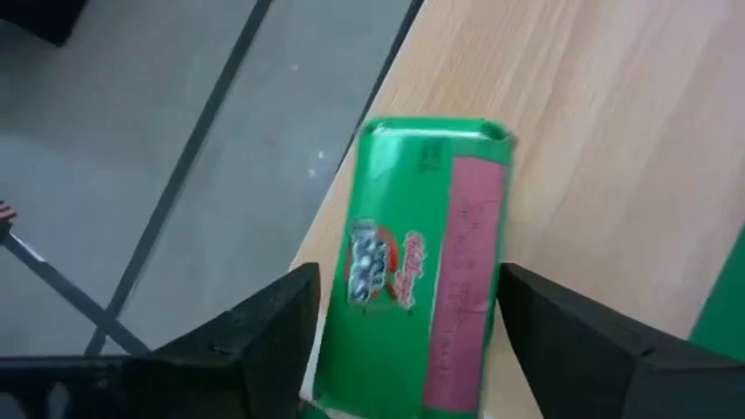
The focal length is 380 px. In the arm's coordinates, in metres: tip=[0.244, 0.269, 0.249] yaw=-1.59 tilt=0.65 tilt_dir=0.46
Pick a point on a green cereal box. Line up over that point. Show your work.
Green cereal box: at (426, 306)
Where the gripper would land: (410, 279)
Gap right in the image ≈ 0.008 m
Gap up in the image ≈ -0.008 m
Image right, in the arm's axes = (cos(yaw), sin(yaw)) = (cos(-1.59), sin(-1.59)) = (-0.019, -1.000)
Image up, in the arm's axes = (-sin(yaw), cos(yaw)) = (1.000, -0.019)
Move = gap right × image right + gap up × image up = 0.008 × (-0.019, -1.000) + (-0.008) × (1.000, -0.019) = (-0.008, -0.008) m
New position = tip + move = (0.244, 0.269) + (-0.008, -0.008) = (0.236, 0.261) m
Length of the move = √((-0.008)² + (-0.008)²) = 0.011 m
Lined up before moving (within 0.02 m)? 0.011 < 0.02, so yes
